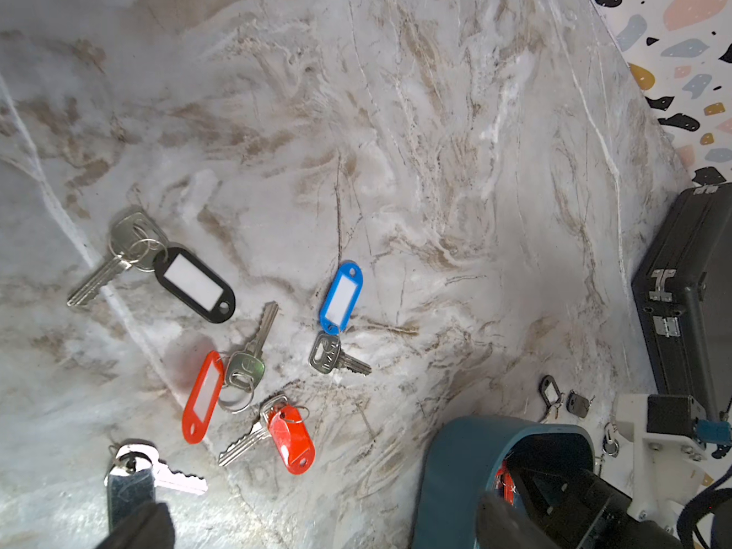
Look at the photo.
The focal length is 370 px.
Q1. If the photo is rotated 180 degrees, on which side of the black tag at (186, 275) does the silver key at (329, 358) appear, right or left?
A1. Left

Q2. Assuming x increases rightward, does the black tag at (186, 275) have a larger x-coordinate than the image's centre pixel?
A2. No

